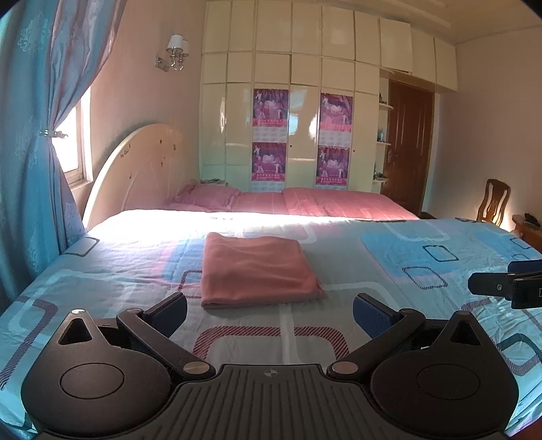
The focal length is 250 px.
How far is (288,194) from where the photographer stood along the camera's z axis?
2.164 m

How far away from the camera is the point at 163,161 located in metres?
1.607

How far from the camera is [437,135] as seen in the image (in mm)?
3206

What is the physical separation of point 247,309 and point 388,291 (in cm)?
31.4

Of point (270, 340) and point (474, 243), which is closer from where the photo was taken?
point (270, 340)

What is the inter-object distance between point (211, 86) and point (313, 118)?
4.069 feet

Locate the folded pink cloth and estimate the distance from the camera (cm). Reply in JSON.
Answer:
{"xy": [256, 271], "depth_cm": 52.8}

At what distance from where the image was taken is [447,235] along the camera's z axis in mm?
818

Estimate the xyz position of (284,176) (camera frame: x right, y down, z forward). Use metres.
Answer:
(0.135, -0.704, 2.904)

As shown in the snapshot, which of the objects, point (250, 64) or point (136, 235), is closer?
point (136, 235)

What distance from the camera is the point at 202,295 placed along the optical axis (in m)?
0.461

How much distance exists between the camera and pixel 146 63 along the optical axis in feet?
3.970

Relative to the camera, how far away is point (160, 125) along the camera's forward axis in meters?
1.469

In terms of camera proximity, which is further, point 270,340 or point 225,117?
point 225,117

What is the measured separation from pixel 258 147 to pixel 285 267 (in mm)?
2464

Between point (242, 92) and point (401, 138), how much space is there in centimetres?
241.2

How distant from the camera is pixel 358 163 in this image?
9.579 ft

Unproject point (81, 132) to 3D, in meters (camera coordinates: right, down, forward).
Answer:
(-0.861, -0.468, 0.828)
